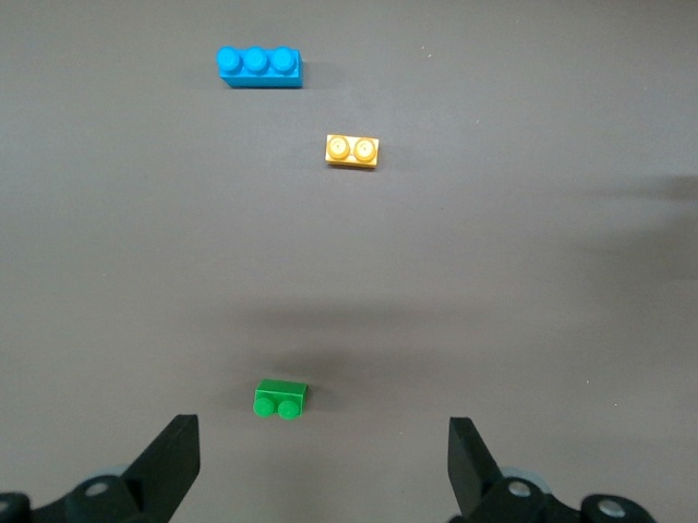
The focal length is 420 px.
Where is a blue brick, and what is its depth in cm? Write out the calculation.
Location: (255, 65)
Endpoints: (219, 67), (301, 67)
Size in pixels = 301 - 219 = 82 px
True size ~ 9.3 cm
Depth = focal length * true size / size in pixels = 420 * 9.3 / 82 = 47.6 cm
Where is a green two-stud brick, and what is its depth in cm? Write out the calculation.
Location: (277, 397)
Endpoints: (255, 396), (304, 402)
Size in pixels = sqrt((304 - 255)**2 + (402 - 396)**2) = 49 px
True size ~ 6.3 cm
Depth = focal length * true size / size in pixels = 420 * 6.3 / 49 = 54.0 cm
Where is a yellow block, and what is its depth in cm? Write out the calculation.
Location: (352, 151)
Endpoints: (326, 149), (378, 153)
Size in pixels = sqrt((378 - 326)**2 + (153 - 149)**2) = 52 px
True size ~ 6.1 cm
Depth = focal length * true size / size in pixels = 420 * 6.1 / 52 = 49.3 cm
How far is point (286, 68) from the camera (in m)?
0.479
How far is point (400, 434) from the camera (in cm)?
59.5
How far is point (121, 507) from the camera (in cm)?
9.7
